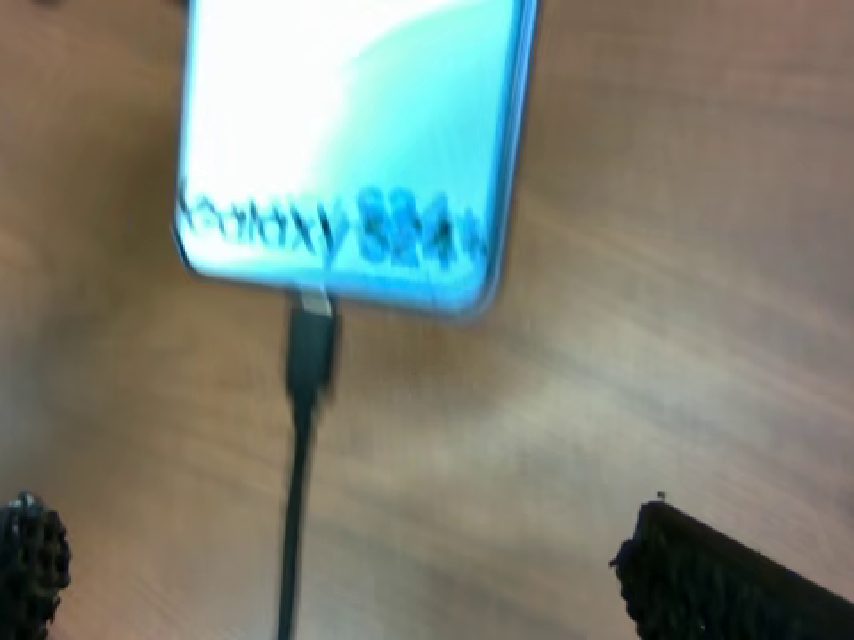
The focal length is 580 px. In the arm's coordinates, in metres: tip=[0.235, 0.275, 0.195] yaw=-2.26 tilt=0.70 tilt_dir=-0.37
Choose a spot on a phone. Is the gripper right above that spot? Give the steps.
Phone: at (356, 95)
Going straight down, the gripper lands at: (460, 480)
Gap right in the image ≈ 0.002 m
Gap up in the image ≈ 0.077 m
Image right, in the arm's axes = (cos(yaw), sin(yaw)) = (cos(-2.26), sin(-2.26)) = (-0.636, -0.772)
Image up, in the arm's axes = (-sin(yaw), cos(yaw)) = (0.772, -0.636)
Move = gap right × image right + gap up × image up = 0.002 × (-0.636, -0.772) + 0.077 × (0.772, -0.636) = (0.058, -0.051) m
New position = tip + move = (0.235, 0.275) + (0.058, -0.051) = (0.293, 0.224) m
Length of the move = √(0.058² + (-0.051)²) = 0.077 m
Lined up (within 0.02 m)? 0.077 ≥ 0.02, so no
